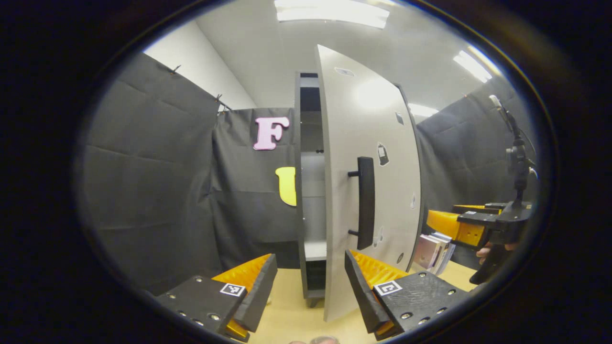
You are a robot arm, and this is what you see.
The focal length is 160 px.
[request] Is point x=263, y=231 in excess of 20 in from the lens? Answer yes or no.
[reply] yes
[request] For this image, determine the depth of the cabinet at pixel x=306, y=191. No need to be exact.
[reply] Estimated at 24 in.
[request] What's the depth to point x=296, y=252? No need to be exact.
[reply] It's about 34 in away.
